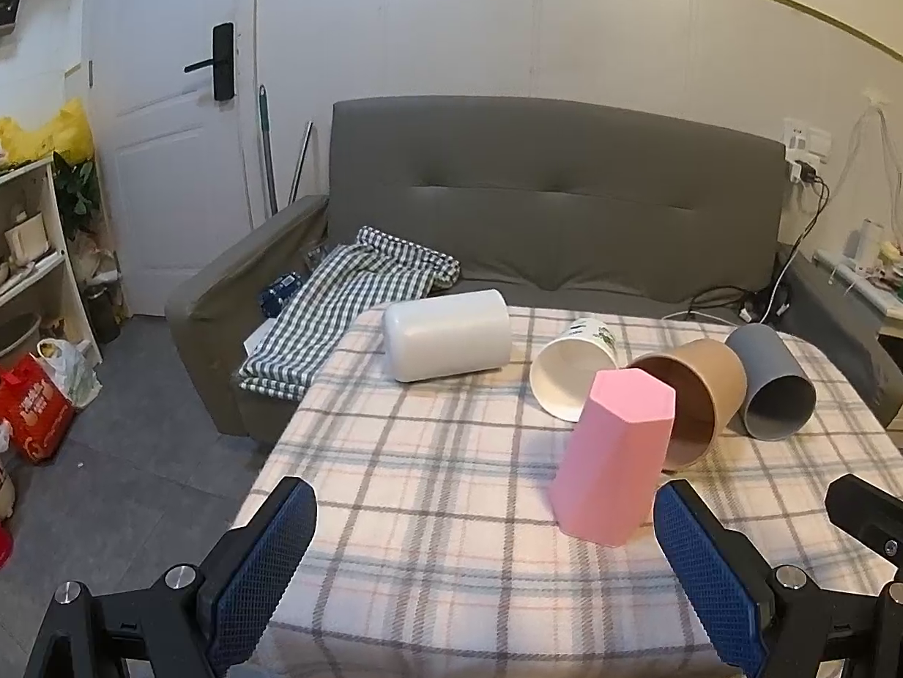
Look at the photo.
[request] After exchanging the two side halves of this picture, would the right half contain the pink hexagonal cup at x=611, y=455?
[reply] no
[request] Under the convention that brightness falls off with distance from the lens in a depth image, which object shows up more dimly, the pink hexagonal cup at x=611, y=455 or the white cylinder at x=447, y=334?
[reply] the white cylinder
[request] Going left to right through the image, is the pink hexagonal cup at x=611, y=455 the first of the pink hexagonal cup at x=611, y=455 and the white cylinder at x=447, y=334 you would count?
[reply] no
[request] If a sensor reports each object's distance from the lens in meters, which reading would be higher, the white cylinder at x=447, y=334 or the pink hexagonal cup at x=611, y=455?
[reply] the white cylinder
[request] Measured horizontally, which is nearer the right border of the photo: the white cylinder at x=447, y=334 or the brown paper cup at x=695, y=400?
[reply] the brown paper cup
